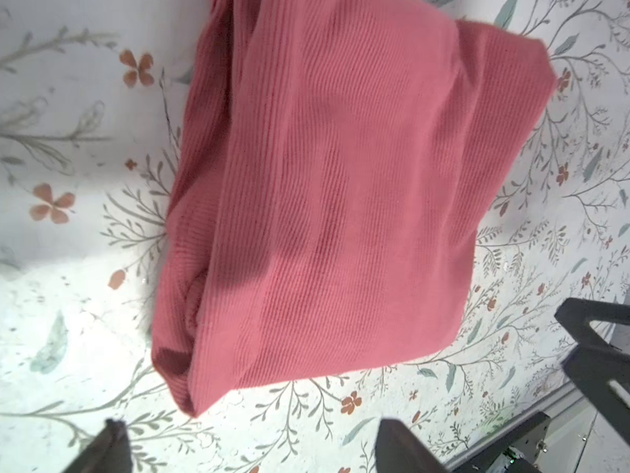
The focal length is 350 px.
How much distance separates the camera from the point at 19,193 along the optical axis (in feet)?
0.336

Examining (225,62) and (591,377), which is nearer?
(225,62)

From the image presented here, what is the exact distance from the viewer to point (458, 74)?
16.3 cm

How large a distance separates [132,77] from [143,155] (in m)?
0.025

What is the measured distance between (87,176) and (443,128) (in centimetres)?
14.8

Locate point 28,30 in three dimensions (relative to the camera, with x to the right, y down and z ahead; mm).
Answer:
(-86, -58, 94)

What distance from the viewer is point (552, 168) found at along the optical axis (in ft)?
0.980

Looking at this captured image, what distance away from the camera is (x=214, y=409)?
0.565 ft

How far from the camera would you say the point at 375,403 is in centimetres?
25.3

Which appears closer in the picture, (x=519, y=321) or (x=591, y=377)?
(x=591, y=377)

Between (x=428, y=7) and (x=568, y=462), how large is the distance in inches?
25.91

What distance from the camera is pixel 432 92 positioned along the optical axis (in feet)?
0.507

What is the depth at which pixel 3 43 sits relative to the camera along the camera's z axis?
0.300 ft

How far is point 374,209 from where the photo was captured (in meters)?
0.149

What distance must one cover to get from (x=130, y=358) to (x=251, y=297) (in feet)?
0.214

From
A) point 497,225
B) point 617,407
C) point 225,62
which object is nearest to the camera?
point 225,62

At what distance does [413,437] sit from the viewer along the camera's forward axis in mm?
86

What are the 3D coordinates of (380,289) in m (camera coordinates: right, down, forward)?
(0.027, 0.022, 0.162)

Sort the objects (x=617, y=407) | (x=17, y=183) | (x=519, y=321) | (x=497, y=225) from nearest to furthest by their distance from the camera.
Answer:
(x=17, y=183) → (x=617, y=407) → (x=497, y=225) → (x=519, y=321)

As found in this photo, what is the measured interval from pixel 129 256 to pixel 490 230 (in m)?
0.244

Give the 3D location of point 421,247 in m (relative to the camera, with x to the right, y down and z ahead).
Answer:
(0.048, 0.005, 0.174)

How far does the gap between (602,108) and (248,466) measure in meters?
0.360

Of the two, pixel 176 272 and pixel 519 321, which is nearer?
pixel 176 272
